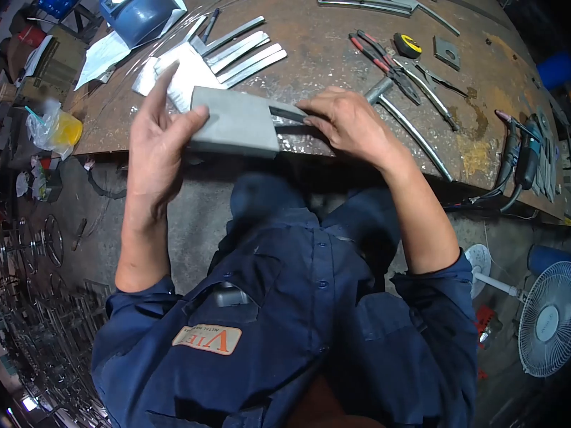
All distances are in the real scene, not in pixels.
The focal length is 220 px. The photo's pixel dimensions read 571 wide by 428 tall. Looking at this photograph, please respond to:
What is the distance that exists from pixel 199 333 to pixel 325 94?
13.08 inches

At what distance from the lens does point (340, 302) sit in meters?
0.24

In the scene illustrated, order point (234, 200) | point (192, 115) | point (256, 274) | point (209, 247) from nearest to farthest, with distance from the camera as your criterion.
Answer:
1. point (192, 115)
2. point (256, 274)
3. point (234, 200)
4. point (209, 247)

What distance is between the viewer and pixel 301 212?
0.58 m

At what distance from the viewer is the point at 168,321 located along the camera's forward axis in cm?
21.1

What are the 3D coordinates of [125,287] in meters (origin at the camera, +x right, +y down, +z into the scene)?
(-0.241, 0.113, 0.255)

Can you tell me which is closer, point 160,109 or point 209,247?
point 160,109

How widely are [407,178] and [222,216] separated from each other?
93.7cm

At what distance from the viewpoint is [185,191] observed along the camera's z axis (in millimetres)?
1068

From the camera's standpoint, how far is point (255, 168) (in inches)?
25.68

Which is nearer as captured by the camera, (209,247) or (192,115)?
(192,115)

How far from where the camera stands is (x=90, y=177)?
1.11 m

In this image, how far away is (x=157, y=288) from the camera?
0.28 m

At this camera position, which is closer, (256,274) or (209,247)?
(256,274)

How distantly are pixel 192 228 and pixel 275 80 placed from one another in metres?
0.92

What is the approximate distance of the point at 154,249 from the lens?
247mm

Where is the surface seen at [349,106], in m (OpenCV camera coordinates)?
(0.076, -0.125, 0.226)

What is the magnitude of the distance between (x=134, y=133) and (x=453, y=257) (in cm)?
42.7

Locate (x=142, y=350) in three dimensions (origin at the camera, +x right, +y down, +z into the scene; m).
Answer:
(-0.149, 0.147, 0.162)

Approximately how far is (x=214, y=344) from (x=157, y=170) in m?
0.18

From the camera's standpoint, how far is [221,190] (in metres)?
1.05

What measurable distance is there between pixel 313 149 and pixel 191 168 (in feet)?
2.88

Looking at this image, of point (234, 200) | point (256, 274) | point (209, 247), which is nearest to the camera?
point (256, 274)
